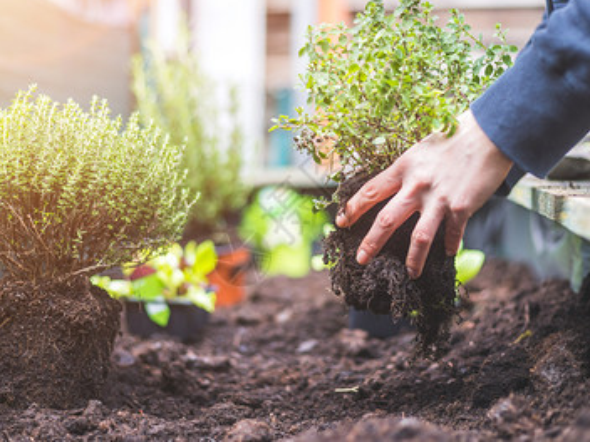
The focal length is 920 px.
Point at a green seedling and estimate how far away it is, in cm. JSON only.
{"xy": [389, 81], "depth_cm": 65.4}
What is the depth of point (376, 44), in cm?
69.3
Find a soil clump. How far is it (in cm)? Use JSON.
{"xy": [393, 277], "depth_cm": 67.3}
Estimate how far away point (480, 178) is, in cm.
60.7
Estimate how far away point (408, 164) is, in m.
0.638
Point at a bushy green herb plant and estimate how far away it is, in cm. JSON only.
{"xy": [66, 188], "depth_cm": 65.9}
